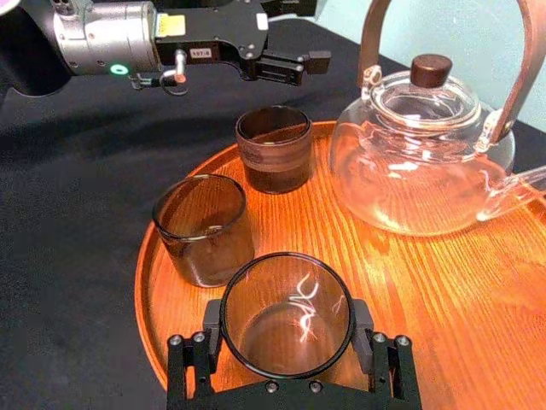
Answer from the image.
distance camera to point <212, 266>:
238 millimeters
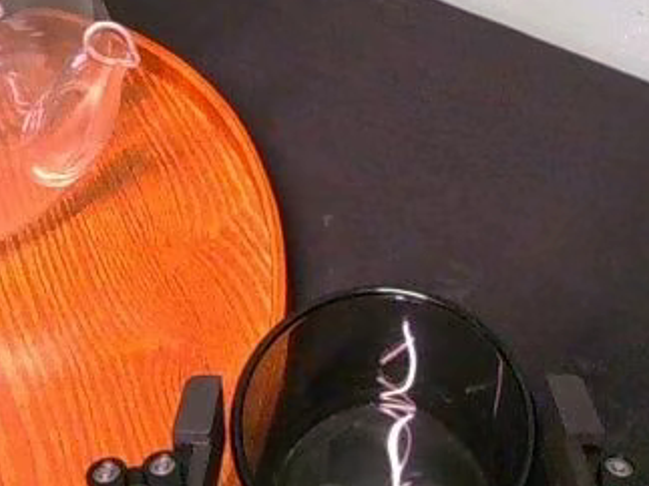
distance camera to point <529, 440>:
173 millimeters
